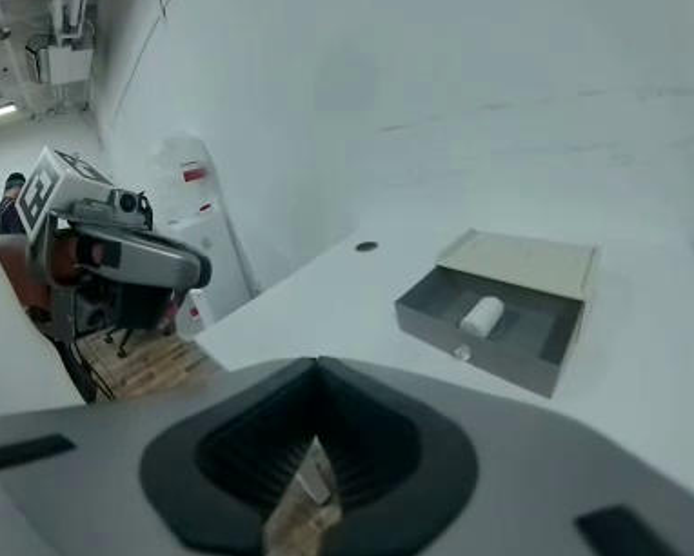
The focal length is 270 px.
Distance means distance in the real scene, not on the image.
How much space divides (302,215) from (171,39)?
1117 millimetres

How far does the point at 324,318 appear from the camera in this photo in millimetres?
455

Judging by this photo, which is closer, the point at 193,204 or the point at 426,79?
the point at 426,79

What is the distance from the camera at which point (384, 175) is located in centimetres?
66.3

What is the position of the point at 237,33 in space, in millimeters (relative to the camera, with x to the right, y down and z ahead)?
(-359, -809, 649)

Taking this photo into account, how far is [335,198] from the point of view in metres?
0.794

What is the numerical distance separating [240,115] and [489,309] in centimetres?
98.3

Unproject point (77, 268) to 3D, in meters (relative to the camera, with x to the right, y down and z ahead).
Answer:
(-0.209, 0.002, 0.158)

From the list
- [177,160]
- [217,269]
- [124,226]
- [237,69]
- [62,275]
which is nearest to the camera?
[62,275]

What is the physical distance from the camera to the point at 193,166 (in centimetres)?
105.6

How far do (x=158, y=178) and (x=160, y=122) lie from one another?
23.04 inches

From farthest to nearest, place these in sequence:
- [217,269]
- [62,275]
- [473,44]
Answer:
[217,269], [473,44], [62,275]

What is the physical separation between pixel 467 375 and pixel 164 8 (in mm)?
1749

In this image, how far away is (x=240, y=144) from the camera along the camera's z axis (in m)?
0.917

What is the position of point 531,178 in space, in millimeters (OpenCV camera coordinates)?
(374, -183, 479)

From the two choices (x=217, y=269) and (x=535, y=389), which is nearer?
(x=535, y=389)

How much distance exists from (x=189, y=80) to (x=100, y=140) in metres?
3.277

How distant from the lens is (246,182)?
1010 millimetres

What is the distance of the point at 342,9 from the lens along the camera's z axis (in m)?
0.465

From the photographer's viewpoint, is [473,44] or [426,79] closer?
[473,44]

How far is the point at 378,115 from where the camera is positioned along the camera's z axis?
58.0cm

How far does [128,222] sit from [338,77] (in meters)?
0.619

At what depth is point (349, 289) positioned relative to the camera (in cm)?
52.0
